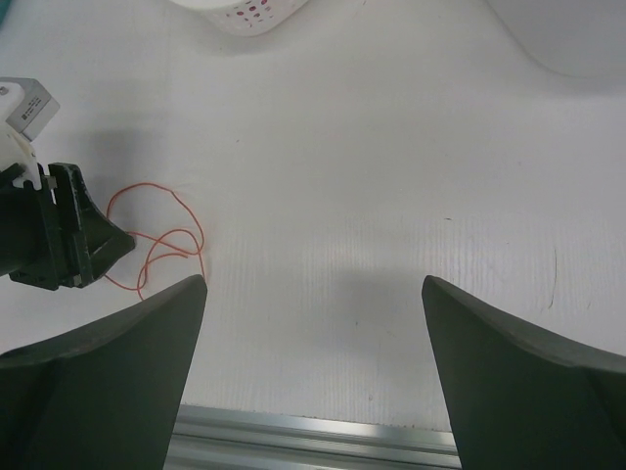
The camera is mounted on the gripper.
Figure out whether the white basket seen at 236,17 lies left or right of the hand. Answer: left
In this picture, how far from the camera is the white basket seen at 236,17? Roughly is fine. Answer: around 331 millimetres
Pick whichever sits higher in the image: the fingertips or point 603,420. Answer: the fingertips
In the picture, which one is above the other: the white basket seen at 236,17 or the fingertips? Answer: the white basket seen at 236,17
